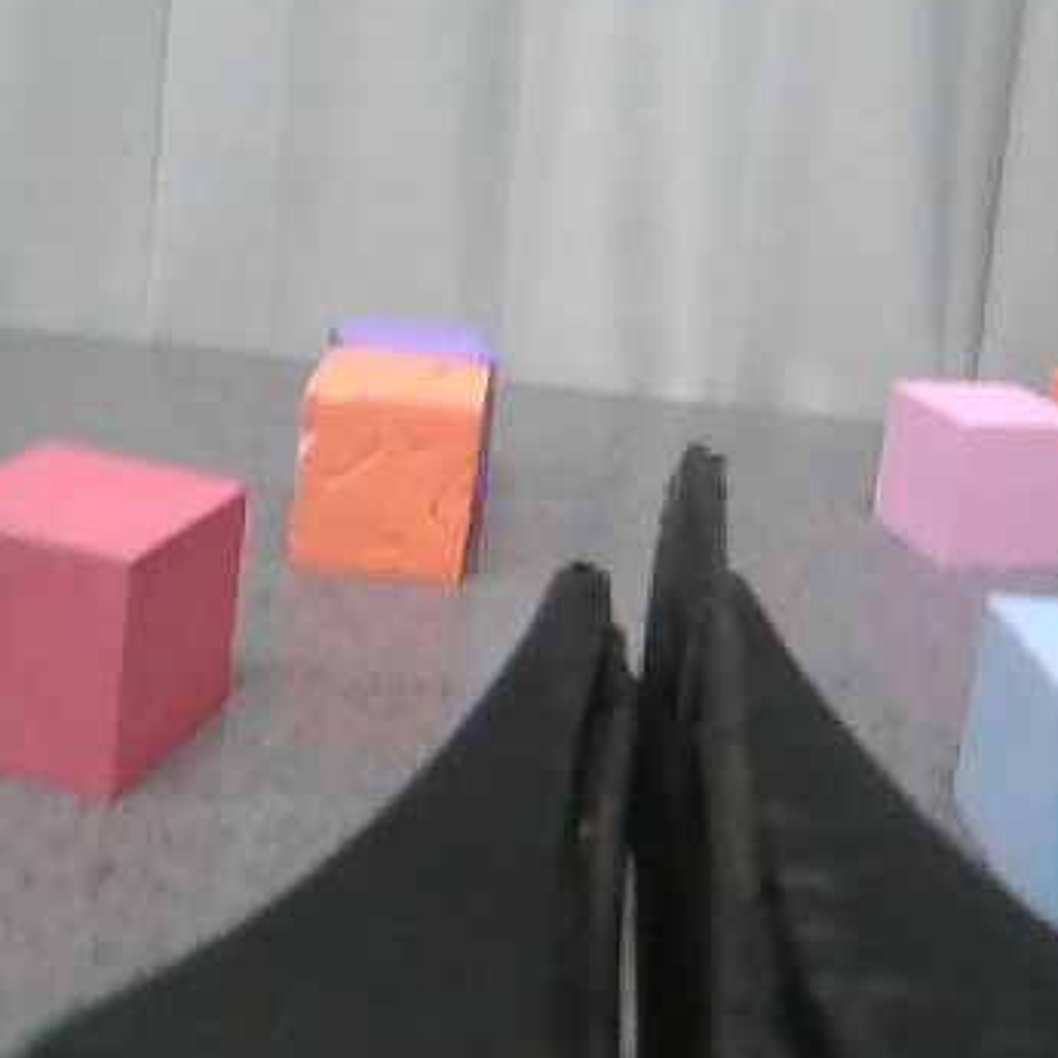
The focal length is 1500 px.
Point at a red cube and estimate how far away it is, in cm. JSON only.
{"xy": [72, 571], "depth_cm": 35.5}
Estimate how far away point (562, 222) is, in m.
0.80
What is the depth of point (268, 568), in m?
0.51
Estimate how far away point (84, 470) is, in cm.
40.2
